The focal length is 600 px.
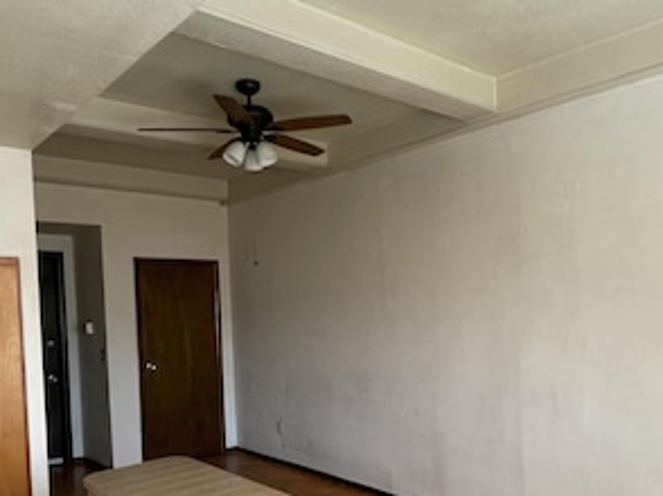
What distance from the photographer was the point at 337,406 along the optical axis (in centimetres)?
475

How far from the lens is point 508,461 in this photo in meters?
3.39

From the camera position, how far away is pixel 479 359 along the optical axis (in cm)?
358

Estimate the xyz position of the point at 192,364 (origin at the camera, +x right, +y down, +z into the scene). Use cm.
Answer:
(-134, 118, 586)

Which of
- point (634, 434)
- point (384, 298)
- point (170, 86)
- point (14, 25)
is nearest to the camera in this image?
point (14, 25)

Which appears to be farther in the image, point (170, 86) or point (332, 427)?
point (332, 427)

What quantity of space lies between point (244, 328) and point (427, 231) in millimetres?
2607

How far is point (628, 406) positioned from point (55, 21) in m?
2.88

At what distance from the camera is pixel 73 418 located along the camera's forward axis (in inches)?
233

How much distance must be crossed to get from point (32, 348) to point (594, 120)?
3111 mm

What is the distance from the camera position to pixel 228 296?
611cm

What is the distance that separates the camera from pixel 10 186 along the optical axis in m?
3.13

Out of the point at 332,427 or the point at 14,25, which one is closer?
the point at 14,25

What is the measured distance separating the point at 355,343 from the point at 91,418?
287cm

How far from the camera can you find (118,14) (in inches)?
72.3

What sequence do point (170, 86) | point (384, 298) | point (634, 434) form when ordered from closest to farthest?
point (634, 434), point (170, 86), point (384, 298)

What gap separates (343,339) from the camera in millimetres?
4697

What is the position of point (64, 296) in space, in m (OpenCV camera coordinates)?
(-2.60, 0.53, 6.02)

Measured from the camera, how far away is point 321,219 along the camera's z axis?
16.2 feet

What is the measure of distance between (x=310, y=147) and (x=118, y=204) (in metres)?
2.56

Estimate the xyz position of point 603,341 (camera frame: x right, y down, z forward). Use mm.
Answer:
(1421, 499, 2968)

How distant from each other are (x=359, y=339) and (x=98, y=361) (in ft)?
8.55

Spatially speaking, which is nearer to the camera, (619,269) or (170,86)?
(619,269)
